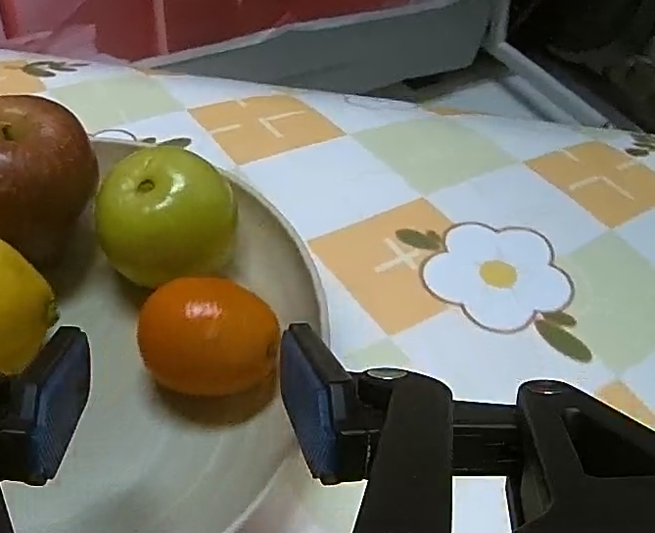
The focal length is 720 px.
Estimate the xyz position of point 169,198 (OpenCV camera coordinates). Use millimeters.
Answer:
(-49, -21, 224)

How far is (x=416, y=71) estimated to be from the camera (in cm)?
119.2

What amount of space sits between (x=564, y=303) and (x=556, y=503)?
0.196 meters

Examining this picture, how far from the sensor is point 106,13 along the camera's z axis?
33.38 inches

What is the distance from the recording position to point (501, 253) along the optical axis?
0.898 feet

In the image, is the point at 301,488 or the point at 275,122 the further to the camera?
the point at 275,122

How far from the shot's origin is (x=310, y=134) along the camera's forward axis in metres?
0.329

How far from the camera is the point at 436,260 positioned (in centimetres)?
27.0

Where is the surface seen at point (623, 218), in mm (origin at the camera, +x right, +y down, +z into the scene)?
(125, -17, 290)

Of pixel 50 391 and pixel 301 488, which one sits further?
pixel 301 488

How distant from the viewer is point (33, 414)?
96 mm

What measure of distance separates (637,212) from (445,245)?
0.091 m

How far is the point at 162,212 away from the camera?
223 mm

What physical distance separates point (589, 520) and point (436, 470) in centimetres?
1.9

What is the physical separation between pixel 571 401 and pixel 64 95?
32.6 cm

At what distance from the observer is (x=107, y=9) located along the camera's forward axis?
2.773 feet

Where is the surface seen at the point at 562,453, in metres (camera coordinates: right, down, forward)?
(0.028, 0.022, 0.081)

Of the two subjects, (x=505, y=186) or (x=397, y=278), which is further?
(x=505, y=186)

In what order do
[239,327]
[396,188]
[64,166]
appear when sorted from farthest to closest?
[396,188] → [64,166] → [239,327]

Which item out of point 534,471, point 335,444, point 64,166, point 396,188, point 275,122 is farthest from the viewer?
point 275,122

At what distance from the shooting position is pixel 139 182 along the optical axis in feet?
0.744

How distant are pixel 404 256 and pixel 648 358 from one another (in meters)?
0.098

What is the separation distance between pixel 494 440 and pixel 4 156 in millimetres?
183
